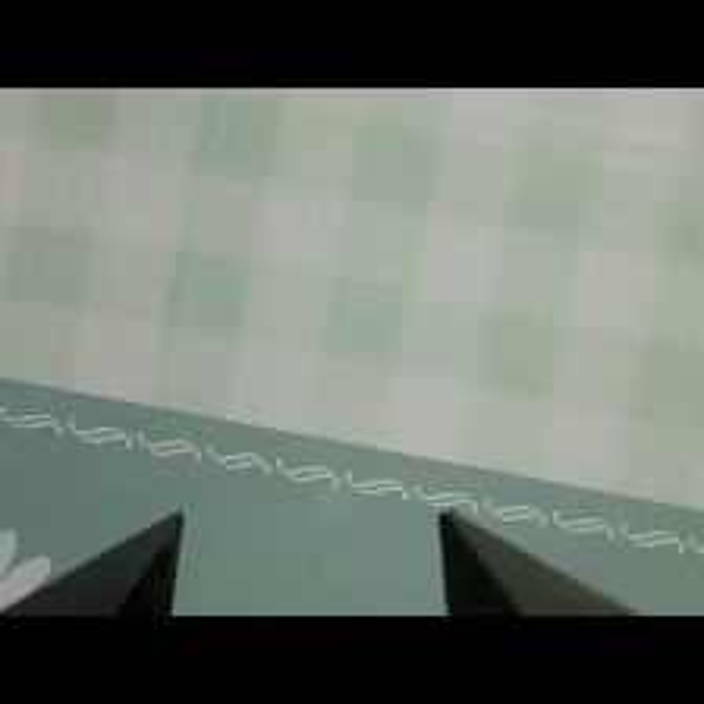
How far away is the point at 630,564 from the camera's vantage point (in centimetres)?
37.9

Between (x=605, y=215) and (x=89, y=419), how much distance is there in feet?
0.946

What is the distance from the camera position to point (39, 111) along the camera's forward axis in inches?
14.65

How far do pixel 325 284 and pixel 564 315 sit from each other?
0.412 feet

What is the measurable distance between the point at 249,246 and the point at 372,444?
0.399 ft

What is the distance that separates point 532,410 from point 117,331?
221 mm

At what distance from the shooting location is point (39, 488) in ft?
1.241

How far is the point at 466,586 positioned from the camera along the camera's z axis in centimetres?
17.4

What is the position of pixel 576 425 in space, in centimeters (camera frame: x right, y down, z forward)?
(14.2, 1.8, 37.7)

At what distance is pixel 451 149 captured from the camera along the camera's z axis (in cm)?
37.2

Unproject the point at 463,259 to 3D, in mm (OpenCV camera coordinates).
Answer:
(82, -69, 375)

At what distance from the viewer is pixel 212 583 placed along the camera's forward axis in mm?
379

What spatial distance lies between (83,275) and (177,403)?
0.083 meters

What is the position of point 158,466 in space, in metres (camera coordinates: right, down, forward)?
(-0.077, 0.040, 0.378)

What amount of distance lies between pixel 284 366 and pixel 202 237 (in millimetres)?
79

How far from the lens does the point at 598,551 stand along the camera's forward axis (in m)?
0.379

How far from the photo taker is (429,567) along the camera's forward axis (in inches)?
14.93

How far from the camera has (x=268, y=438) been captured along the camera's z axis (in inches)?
14.87

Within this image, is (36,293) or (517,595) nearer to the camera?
(517,595)

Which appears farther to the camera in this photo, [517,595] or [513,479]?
[513,479]
